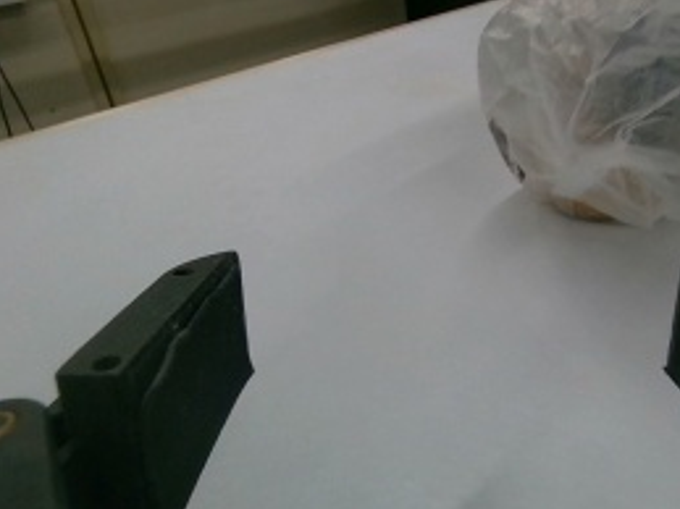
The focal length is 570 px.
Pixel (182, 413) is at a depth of 8 cm.
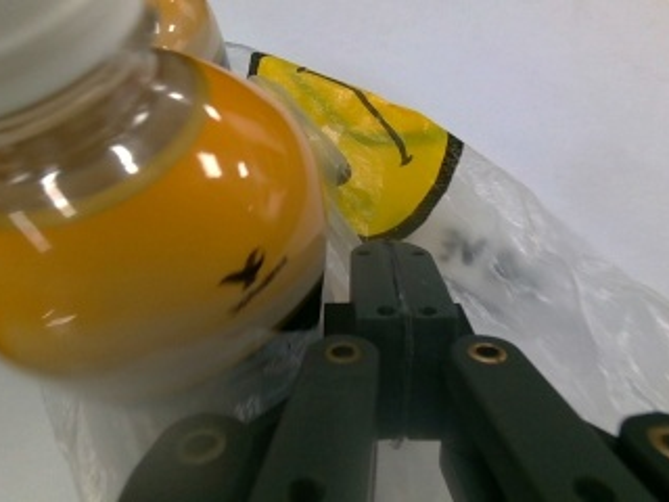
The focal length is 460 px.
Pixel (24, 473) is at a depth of 18 cm.
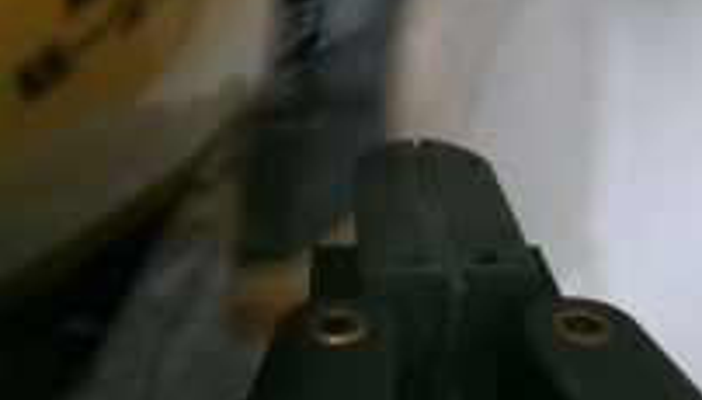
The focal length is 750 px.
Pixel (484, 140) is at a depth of 19 cm.
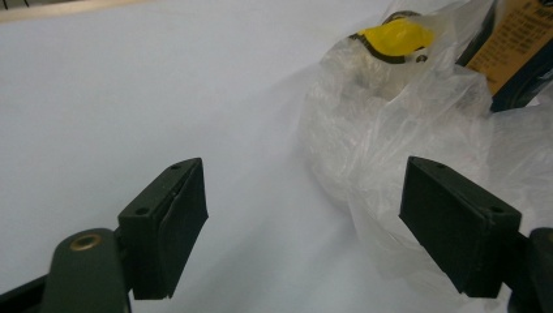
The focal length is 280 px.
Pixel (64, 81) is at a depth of 21 cm.
